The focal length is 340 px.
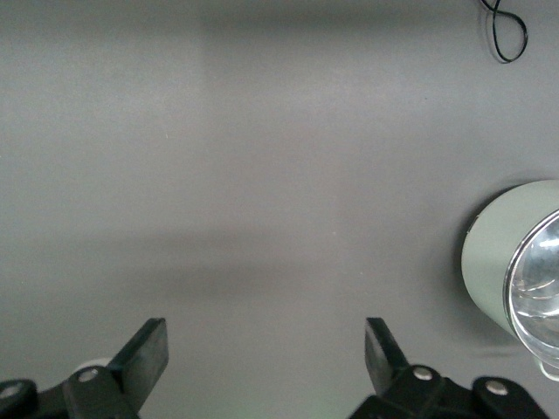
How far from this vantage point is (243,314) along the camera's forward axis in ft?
1.934

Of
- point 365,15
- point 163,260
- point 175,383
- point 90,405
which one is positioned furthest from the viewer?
point 175,383

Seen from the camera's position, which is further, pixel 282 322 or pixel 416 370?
pixel 282 322

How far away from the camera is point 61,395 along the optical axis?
0.335 feet

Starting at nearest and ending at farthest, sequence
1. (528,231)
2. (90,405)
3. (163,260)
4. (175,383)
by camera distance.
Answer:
(90,405) < (528,231) < (163,260) < (175,383)

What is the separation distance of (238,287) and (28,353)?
408 millimetres

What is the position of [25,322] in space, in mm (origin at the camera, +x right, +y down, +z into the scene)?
(-457, 200, 597)

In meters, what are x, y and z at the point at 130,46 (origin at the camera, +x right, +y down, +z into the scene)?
(-0.227, -0.247, 0.503)

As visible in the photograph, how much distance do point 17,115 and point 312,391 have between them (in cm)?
68.2

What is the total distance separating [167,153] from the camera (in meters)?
0.535

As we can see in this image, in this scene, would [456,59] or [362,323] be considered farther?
[362,323]

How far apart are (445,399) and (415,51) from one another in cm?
52.1

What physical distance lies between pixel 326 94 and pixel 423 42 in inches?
6.34

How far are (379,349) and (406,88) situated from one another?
478 mm

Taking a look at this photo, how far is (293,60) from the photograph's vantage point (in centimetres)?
50.5

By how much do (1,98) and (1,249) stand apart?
25.0 centimetres

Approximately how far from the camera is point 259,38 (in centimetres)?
49.9

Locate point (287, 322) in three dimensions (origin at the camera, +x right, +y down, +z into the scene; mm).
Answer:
(10, 196, 592)

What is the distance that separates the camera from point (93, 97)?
0.519 meters

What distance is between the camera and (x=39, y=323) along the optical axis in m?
0.597

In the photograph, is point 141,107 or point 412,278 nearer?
point 141,107

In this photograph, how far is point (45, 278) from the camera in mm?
580

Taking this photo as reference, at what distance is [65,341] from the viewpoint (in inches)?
23.79
